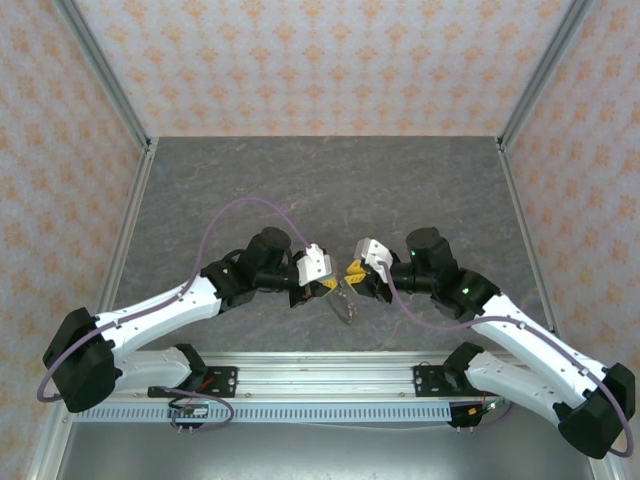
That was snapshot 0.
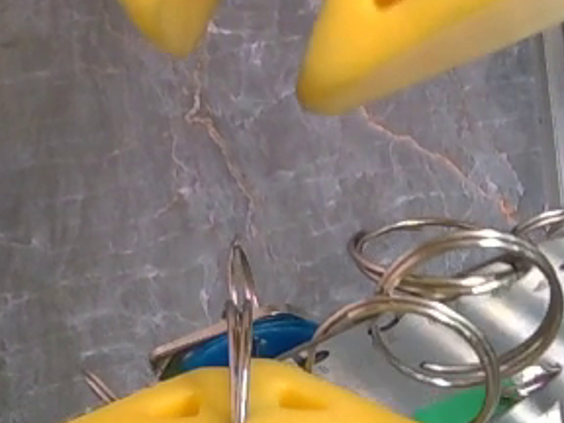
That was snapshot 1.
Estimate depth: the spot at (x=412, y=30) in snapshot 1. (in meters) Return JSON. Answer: {"estimate_m": 0.062}
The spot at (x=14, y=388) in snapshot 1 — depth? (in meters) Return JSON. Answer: {"estimate_m": 0.264}
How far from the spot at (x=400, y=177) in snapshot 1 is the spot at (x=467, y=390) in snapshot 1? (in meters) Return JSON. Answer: {"estimate_m": 0.087}
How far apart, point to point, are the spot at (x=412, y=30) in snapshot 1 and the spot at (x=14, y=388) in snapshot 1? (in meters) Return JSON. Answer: {"estimate_m": 0.238}
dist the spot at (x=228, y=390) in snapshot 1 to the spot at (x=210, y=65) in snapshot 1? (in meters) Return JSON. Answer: {"estimate_m": 0.257}
